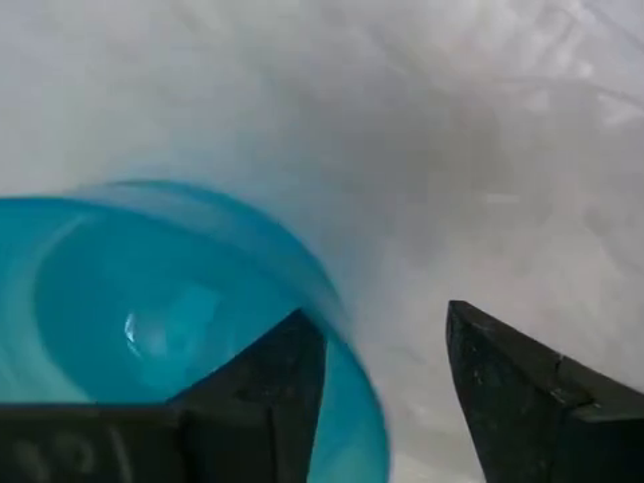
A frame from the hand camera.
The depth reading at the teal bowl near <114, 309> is 14.7 cm.
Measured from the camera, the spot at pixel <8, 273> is 14.1 cm away.
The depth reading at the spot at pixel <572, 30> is 10.5 cm.
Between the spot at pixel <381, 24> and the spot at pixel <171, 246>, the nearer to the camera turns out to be the spot at pixel <381, 24>.
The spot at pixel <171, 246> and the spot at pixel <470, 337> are 9.3 cm apart.
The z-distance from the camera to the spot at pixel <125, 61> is 11.5 cm.
